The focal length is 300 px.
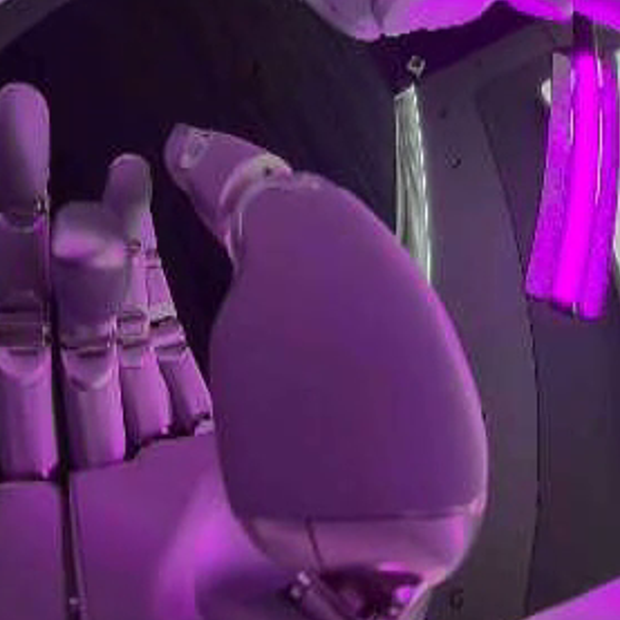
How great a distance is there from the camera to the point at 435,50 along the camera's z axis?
2115mm

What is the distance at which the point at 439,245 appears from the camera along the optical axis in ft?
5.559

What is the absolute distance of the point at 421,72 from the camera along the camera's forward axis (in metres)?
2.254

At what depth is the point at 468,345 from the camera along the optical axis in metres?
1.418

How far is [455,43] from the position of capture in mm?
2018

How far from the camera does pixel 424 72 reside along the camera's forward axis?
7.414ft

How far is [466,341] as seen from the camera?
1429 millimetres

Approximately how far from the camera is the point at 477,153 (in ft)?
5.661

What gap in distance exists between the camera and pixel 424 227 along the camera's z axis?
179.9cm
